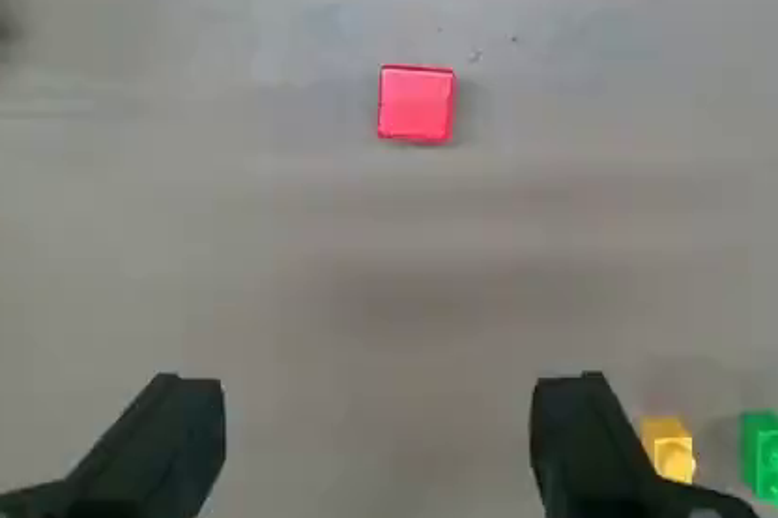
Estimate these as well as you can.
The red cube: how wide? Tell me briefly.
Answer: Close to 54 mm.
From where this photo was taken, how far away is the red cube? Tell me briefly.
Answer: Somewhere near 536 mm.
